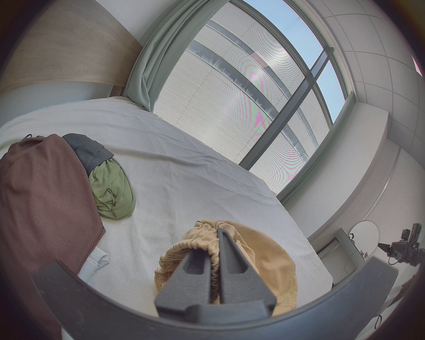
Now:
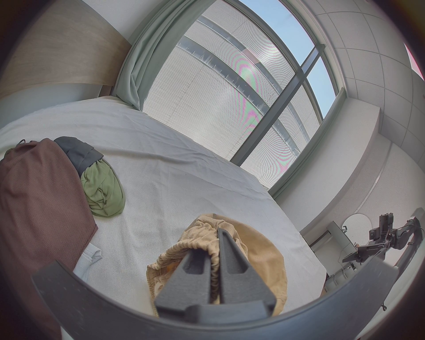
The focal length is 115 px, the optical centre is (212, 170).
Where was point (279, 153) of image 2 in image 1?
[288, 158]
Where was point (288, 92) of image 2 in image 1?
[297, 96]
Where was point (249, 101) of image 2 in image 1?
[257, 105]
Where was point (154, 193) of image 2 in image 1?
[165, 196]
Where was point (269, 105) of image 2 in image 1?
[278, 110]
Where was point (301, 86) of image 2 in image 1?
[311, 90]
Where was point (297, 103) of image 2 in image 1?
[306, 107]
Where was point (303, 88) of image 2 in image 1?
[313, 92]
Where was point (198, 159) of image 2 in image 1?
[208, 162]
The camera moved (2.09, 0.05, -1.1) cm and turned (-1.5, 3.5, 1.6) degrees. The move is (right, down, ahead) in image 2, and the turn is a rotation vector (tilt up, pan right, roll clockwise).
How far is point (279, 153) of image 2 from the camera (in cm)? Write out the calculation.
Match in image 1: (288, 158)
Lens distortion: too large to triangulate
Depth by eye ≈ 160.1 cm
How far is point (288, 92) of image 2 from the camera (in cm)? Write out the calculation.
Match in image 1: (297, 96)
Lens distortion: too large to triangulate
Depth by eye ≈ 113.9 cm
